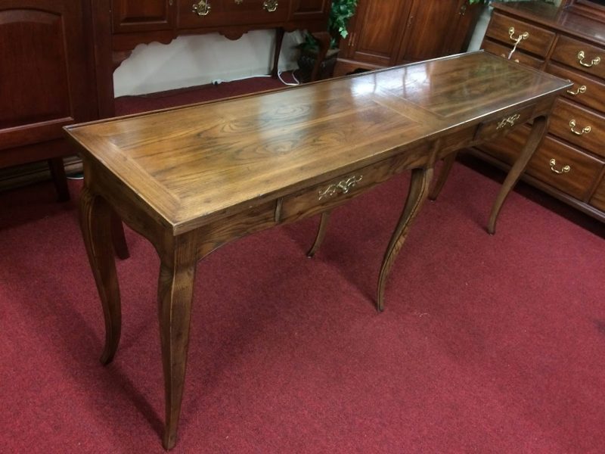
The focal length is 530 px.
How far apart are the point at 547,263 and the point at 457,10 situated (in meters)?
1.53

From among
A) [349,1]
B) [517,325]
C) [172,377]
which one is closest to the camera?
[172,377]

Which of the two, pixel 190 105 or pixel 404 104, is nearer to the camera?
pixel 190 105

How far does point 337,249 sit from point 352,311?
1.15 ft

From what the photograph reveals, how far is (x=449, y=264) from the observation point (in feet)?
7.20

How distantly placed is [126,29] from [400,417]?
1802mm

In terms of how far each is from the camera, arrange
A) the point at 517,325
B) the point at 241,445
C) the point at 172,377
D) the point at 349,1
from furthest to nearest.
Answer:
the point at 349,1 → the point at 517,325 → the point at 241,445 → the point at 172,377

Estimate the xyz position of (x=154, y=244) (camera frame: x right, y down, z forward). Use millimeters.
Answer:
(-287, 33, 1021)

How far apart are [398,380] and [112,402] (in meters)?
0.85

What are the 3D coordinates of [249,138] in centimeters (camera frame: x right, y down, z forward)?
(-13, -21, 125)

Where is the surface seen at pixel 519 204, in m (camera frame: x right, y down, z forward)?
(1.13, -0.12, 2.74)

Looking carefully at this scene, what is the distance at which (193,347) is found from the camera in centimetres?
161

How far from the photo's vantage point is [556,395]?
5.63ft

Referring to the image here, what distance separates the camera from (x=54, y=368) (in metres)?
1.47

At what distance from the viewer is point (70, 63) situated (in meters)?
1.45

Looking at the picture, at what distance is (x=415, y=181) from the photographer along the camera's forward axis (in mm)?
1604

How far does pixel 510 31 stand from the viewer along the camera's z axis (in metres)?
2.60

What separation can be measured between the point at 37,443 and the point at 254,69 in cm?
273

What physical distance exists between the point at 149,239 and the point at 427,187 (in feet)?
2.93

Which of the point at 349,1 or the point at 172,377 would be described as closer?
the point at 172,377

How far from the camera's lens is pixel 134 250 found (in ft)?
6.32

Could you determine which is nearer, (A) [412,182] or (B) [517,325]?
(A) [412,182]

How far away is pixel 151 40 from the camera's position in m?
2.26
